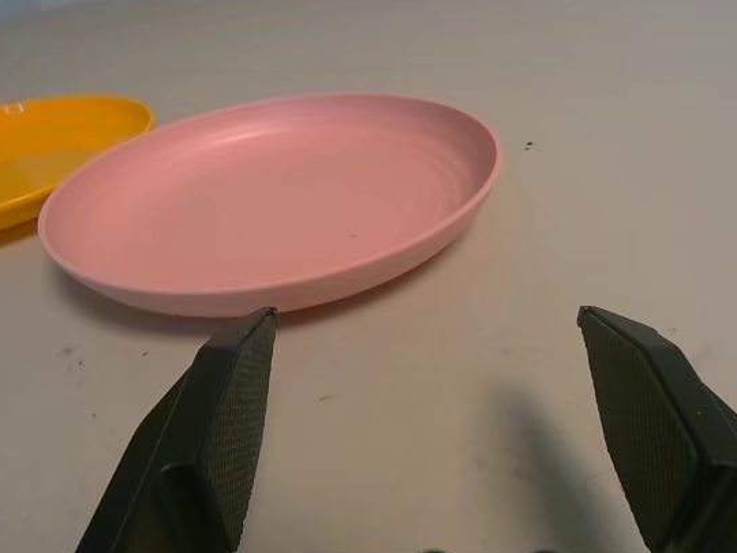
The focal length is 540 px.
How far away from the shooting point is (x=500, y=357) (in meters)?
0.17

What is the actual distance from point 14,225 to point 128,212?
6.9 cm

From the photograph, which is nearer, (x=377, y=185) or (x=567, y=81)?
(x=377, y=185)

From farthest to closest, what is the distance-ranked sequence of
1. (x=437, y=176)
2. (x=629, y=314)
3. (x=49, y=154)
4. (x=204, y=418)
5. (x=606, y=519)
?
(x=49, y=154) > (x=437, y=176) > (x=629, y=314) > (x=606, y=519) > (x=204, y=418)

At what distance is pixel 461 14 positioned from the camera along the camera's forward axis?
49.9 centimetres

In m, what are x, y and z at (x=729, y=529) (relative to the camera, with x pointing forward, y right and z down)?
(0.074, 0.052, 0.037)

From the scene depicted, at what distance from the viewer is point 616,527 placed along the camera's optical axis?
0.399 ft

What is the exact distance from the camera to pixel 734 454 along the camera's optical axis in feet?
0.24

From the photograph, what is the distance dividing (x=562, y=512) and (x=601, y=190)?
157 millimetres

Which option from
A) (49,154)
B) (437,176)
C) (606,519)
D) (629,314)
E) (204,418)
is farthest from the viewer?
(49,154)

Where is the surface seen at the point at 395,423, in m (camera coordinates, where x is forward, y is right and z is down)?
(0.153, 0.008, 0.042)

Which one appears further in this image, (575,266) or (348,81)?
(348,81)

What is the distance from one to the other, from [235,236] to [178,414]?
15.2 cm

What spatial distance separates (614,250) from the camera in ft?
0.66

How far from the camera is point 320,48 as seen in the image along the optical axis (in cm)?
46.2

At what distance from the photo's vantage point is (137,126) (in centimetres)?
32.7

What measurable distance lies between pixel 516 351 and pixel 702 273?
7.8cm

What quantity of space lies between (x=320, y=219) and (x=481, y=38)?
278 mm

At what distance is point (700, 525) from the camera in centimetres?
7.7

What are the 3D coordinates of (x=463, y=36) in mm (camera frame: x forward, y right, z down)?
(443, 78, -197)

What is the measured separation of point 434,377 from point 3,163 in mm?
313

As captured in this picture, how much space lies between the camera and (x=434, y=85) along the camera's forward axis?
36.2cm

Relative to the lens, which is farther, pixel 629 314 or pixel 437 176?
pixel 437 176
